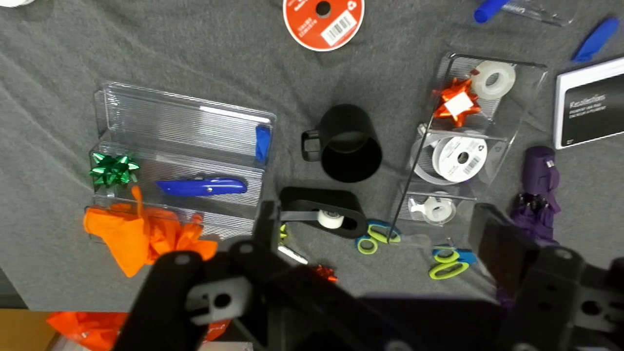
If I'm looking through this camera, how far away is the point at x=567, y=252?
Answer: 11.5 centimetres or so.
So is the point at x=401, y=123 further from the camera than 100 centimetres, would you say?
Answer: no
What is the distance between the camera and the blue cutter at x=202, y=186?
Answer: It's 55.2 centimetres away.
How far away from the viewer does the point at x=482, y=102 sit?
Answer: The depth is 53.0 centimetres.
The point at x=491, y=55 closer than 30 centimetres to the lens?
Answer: no
